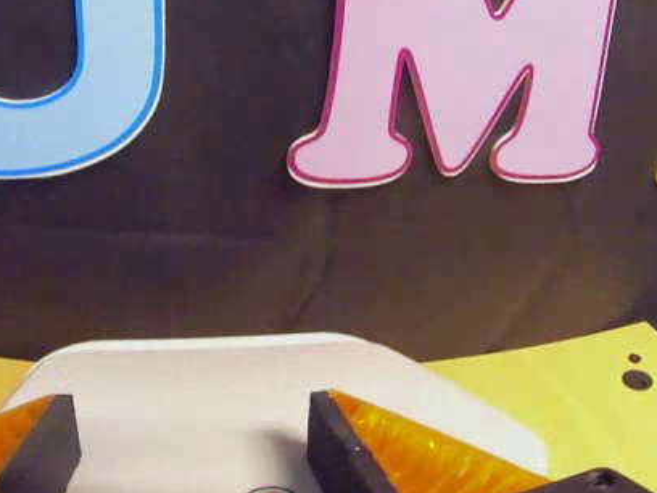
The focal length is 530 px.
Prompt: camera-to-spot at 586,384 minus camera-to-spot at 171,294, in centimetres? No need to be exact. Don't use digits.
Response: sixteen centimetres

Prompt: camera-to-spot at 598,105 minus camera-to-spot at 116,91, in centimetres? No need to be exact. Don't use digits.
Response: thirteen centimetres

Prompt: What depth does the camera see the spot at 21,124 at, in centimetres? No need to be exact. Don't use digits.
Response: thirty-six centimetres

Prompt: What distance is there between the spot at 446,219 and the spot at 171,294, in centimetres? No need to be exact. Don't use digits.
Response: thirty-one centimetres

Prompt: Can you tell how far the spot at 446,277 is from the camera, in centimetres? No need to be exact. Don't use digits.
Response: sixty-one centimetres

